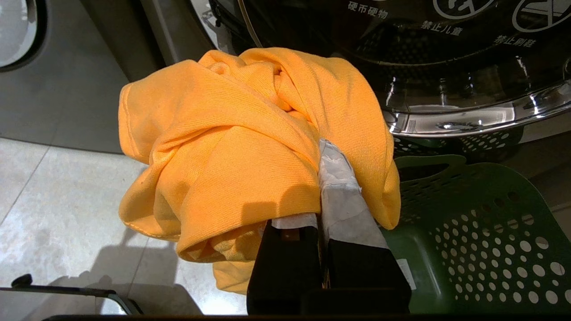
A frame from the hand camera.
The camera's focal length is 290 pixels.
Q1. how far away is pixel (x=95, y=228) from the camera in this shot
[centimeters] Tell me briefly.
A1. Pixel (x=95, y=228) lies at roughly 66.4 centimeters from the camera.

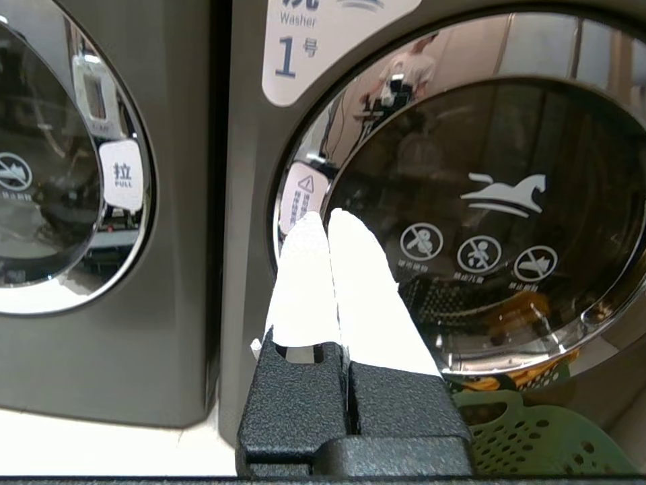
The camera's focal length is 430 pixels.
Q2. how far away is the laundry basket located at (x=531, y=438) from the camera in this shot
[centimeters] Tell me briefly.
A2. The laundry basket located at (x=531, y=438) lies at roughly 74.9 centimeters from the camera.

